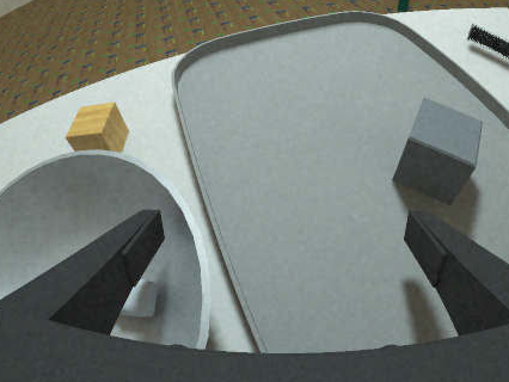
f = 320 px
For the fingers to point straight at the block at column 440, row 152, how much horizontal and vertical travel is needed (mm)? right by 73 millimetres, up by 26 millimetres
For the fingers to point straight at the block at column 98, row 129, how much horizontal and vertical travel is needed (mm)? left by 110 millimetres, up by 32 millimetres
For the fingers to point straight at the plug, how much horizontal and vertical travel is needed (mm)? left by 61 millimetres, down by 28 millimetres
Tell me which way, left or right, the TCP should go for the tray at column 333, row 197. right
